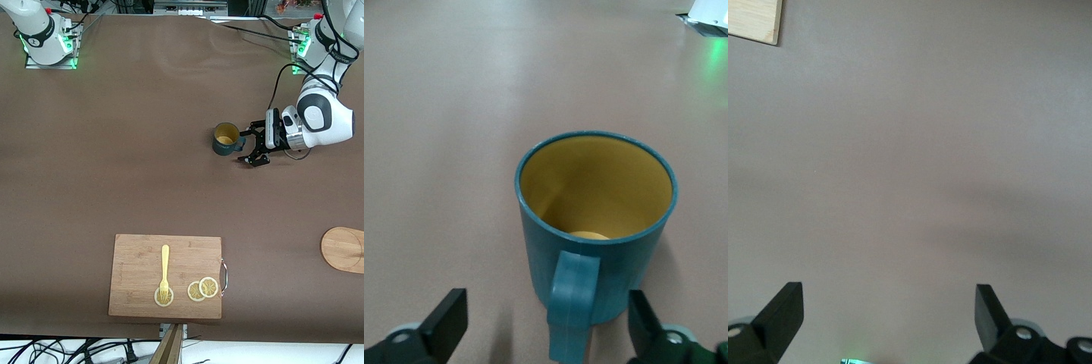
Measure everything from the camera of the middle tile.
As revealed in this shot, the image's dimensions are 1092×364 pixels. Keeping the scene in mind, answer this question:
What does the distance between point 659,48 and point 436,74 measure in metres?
0.42

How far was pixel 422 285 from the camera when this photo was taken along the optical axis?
0.21 metres

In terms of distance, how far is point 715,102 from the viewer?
1.305ft

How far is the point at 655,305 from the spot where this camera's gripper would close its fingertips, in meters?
0.08

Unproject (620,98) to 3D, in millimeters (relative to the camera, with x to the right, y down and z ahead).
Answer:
(105, -118, 408)

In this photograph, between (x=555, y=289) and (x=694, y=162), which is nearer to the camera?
(x=555, y=289)

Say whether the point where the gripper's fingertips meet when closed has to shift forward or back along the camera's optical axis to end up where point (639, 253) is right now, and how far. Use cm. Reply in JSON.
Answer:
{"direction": "back", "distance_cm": 3.2}

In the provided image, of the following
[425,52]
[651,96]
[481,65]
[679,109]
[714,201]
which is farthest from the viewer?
[425,52]

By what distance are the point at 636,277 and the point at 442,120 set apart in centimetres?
30.9

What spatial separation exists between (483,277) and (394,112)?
0.28 meters

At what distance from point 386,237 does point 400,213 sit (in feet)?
0.08

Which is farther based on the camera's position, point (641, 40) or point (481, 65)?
point (641, 40)

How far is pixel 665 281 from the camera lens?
20.0 cm

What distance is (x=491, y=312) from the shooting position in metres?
0.19

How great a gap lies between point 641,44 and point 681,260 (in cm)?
51.3

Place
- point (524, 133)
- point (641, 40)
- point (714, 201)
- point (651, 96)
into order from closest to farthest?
point (714, 201)
point (524, 133)
point (651, 96)
point (641, 40)

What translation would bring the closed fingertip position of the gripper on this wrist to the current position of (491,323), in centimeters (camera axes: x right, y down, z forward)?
(-3.6, 2.4, 2.1)

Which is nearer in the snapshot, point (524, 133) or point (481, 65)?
point (524, 133)

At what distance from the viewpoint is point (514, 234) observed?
23.6 centimetres

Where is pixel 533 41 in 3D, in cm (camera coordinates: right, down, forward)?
(-2.5, -28.4, 60.1)

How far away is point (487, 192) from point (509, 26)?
0.56 m

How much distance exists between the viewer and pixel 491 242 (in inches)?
9.11

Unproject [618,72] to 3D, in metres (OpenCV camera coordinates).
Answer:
(0.121, -0.181, 0.478)

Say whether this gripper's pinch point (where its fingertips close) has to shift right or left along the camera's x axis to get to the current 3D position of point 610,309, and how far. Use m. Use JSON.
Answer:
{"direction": "right", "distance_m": 0.035}

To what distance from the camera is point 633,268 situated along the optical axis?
0.14 metres

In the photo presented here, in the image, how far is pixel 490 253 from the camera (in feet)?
0.74

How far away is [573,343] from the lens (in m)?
0.13
